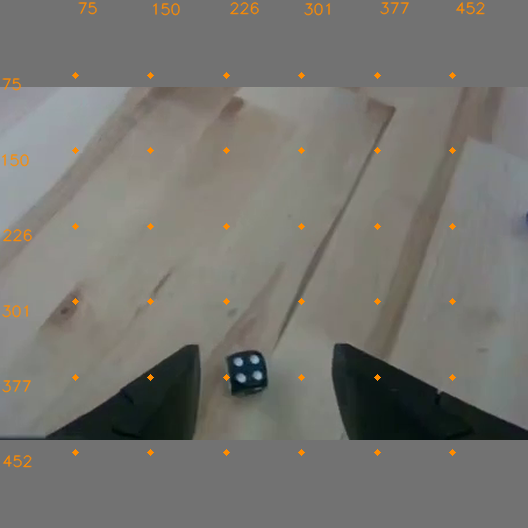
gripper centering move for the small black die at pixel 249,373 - left 0.5 cm; down 2.2 cm
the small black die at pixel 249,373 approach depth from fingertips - 2.6 cm
